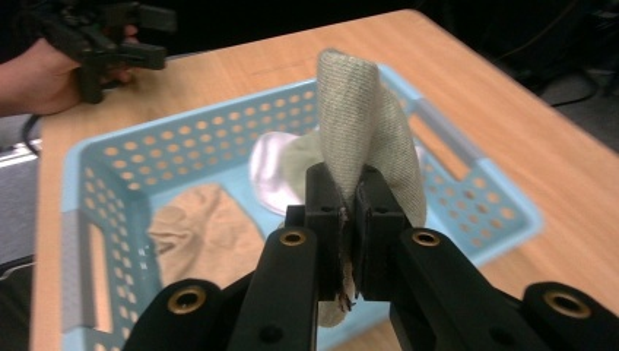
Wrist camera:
[request] Is the distance from the camera to the basket at pixel (79, 220) smaller than the distance from the camera to the sock at pixel (365, 125)?
[reply] No.
[request] Estimate the distance from the camera to pixel (570, 97). Answer in centimeters. A rough figure will do.
[reply] Around 140 cm.
[request] What depth does the camera see pixel (368, 43) at, in centimeters? A rough figure will do.
[reply] Around 51 cm.
[request] Tell me the distance between the camera and pixel (513, 201). Answer in centimeters. A rough figure will do.
[reply] Around 23 cm.
[request] How much distance separates the camera from pixel (161, 92), in centimeters? A rough figure will do.
[reply] Around 41 cm.
[request] Please tell me whether pixel (126, 278) or pixel (123, 189) is farther from the camera.
[reply] Pixel (123, 189).
[request] camera to pixel (297, 46) distance pls
Answer in centimeters. A rough figure will do.
[reply] Around 50 cm.
